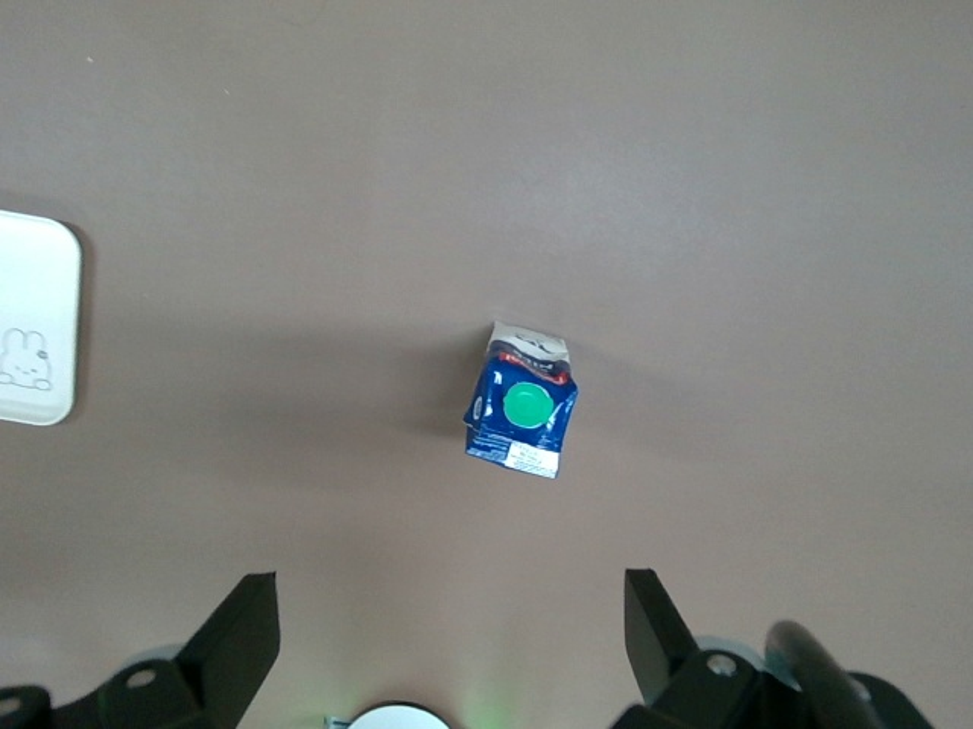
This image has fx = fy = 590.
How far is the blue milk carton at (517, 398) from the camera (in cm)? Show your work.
Physical size: about 7.1 cm
Endpoints: (476, 388), (570, 412)
Size in pixels = sqrt((570 - 476)^2 + (412 - 388)^2) = 97 px
Depth = focal length * physical size / size in pixels = 590 * 7.1 / 97 = 43.2 cm
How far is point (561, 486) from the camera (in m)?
0.642
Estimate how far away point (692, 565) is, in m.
0.656
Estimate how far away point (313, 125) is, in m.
0.582
